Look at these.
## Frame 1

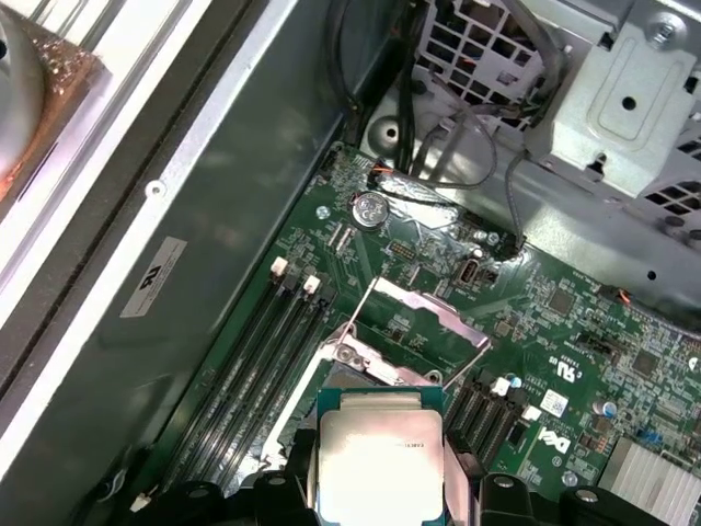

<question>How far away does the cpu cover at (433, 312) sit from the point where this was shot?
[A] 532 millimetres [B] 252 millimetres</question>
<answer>B</answer>
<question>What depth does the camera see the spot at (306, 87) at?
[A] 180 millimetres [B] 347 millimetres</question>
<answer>A</answer>
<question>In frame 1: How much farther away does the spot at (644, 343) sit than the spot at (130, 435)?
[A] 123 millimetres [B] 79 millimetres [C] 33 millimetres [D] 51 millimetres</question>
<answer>C</answer>
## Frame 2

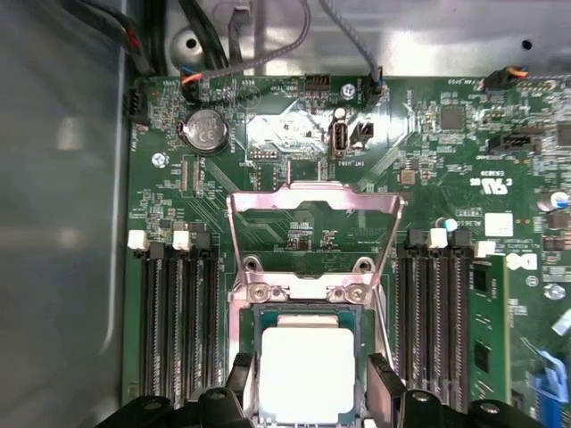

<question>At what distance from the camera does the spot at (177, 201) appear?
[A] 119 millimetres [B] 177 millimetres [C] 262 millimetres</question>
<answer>B</answer>
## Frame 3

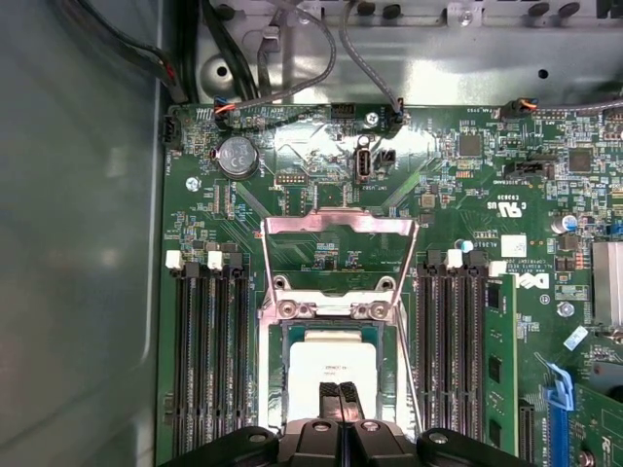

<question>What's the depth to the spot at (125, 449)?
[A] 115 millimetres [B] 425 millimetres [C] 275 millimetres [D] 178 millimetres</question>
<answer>D</answer>
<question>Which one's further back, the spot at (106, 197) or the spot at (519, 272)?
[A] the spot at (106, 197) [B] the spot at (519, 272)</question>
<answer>B</answer>
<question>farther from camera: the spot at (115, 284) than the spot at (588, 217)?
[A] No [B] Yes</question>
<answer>A</answer>
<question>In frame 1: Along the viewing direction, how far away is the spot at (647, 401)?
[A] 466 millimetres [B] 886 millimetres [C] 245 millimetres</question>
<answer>C</answer>
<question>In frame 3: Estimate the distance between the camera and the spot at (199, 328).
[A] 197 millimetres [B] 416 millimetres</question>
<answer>A</answer>
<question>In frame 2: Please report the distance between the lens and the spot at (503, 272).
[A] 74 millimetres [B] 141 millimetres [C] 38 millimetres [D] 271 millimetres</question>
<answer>B</answer>
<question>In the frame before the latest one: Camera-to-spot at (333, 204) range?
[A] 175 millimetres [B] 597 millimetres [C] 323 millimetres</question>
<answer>A</answer>
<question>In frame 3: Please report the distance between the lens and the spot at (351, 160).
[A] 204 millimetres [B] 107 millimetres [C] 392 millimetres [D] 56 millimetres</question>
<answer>A</answer>
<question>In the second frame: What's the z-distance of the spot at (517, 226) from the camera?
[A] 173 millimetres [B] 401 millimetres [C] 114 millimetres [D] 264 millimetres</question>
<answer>A</answer>
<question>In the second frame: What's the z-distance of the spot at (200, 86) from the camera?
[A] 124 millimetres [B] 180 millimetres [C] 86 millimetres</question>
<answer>B</answer>
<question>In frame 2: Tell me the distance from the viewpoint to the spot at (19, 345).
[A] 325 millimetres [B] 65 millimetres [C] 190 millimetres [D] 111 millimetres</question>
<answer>D</answer>
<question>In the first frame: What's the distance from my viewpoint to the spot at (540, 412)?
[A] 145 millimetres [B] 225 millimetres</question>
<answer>B</answer>
